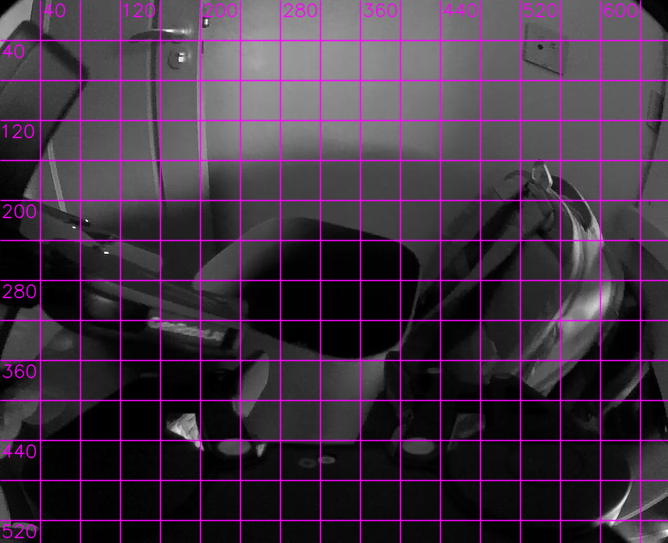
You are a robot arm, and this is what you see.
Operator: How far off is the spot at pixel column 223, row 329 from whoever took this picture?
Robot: About 128 mm.
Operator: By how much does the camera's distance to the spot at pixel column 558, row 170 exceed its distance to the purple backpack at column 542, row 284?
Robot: Something like 158 mm.
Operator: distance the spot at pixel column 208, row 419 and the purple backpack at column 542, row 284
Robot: I'd say 345 mm.
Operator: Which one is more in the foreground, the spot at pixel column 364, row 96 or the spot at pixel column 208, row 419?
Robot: The spot at pixel column 208, row 419, I think.
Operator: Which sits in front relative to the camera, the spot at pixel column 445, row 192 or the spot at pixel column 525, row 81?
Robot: Pretty sure it's the spot at pixel column 525, row 81.
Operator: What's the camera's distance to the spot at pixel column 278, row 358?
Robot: Somewhere near 257 mm.
